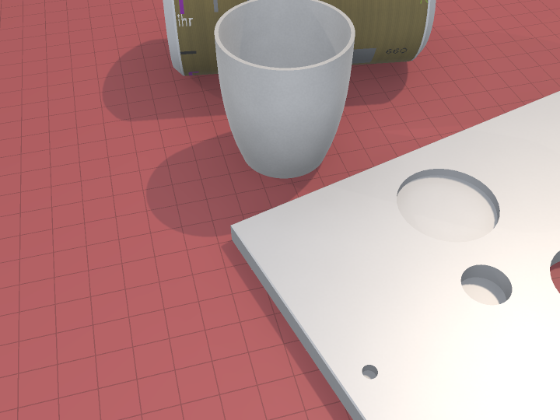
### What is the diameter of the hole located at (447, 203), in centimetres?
Approx. 4.0 centimetres.

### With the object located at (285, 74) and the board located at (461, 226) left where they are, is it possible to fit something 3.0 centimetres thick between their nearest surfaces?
Nope.

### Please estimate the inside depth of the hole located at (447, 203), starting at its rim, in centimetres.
Approx. 0.4 centimetres.

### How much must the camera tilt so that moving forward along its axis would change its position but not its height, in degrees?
Approx. 47°.

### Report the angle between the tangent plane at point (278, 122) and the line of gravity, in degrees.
Approx. 4°.

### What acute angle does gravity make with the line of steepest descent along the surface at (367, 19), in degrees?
Approx. 9°.

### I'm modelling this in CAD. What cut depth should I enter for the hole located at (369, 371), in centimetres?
Approx. 0.4 centimetres.

